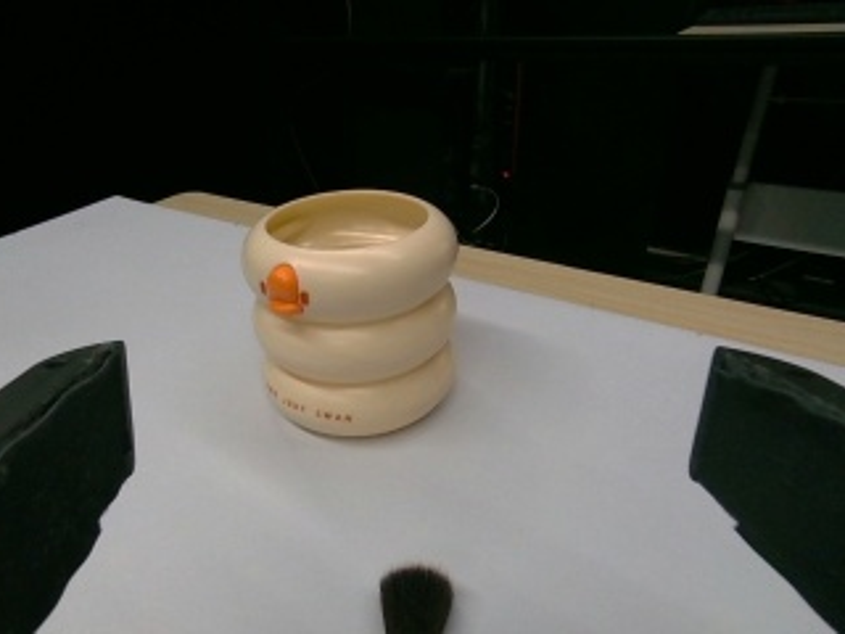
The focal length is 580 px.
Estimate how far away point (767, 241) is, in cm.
137.6
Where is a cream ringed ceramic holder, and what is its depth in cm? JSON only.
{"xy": [389, 310], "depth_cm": 24.7}
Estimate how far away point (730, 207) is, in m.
1.32
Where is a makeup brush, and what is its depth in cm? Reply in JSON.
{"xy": [418, 593], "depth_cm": 19.2}
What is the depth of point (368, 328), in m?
0.25
